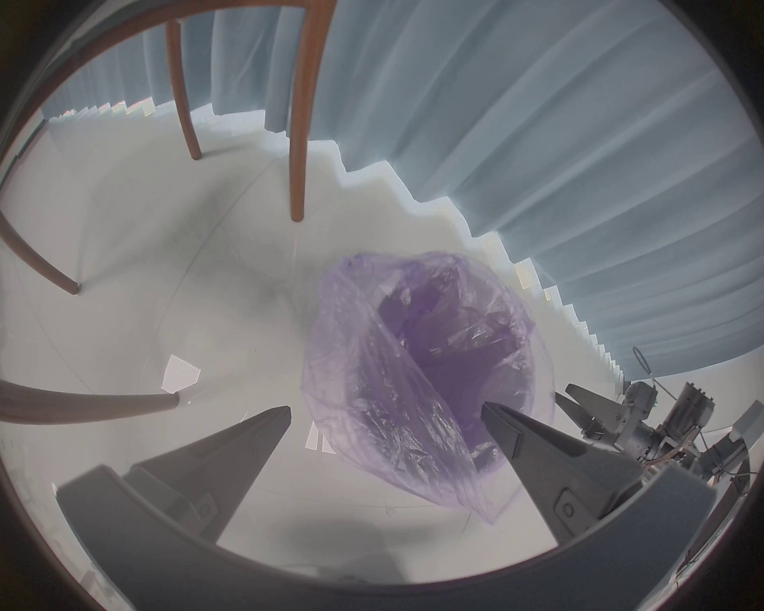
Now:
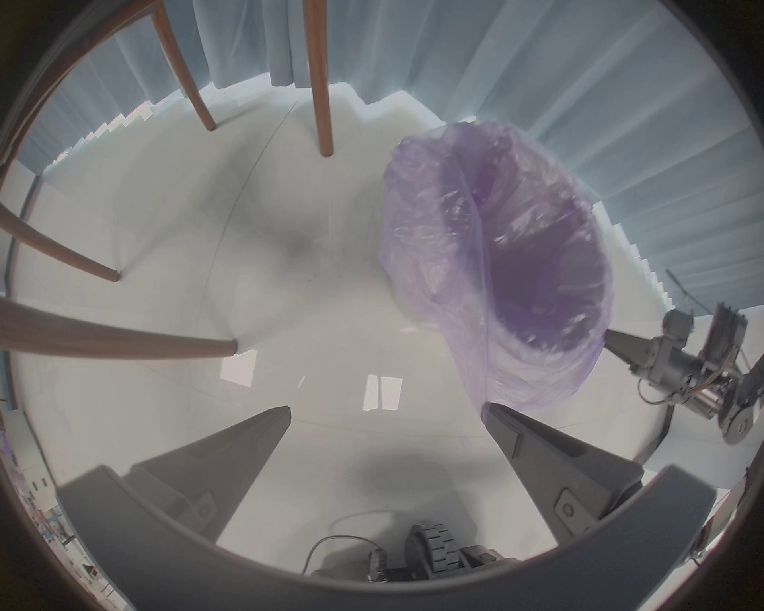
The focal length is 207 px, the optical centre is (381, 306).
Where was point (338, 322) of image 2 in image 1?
[278, 393]
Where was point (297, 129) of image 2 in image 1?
[277, 182]
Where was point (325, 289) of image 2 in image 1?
[270, 359]
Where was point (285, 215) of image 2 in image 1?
[245, 274]
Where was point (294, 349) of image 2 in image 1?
[233, 411]
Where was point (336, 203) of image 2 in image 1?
[296, 272]
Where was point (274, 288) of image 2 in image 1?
[222, 348]
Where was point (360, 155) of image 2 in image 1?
[330, 225]
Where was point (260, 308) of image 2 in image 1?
[206, 365]
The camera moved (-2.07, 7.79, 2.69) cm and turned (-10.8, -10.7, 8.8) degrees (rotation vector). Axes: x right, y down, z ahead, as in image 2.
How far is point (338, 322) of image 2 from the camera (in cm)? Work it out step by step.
Same point in image 1: (278, 393)
Lens distortion: too large to triangulate
Depth by eye ≈ 33.5 cm
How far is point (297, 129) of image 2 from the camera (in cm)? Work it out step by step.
Same point in image 1: (277, 182)
Lens distortion: too large to triangulate
Depth by eye ≈ 35.9 cm
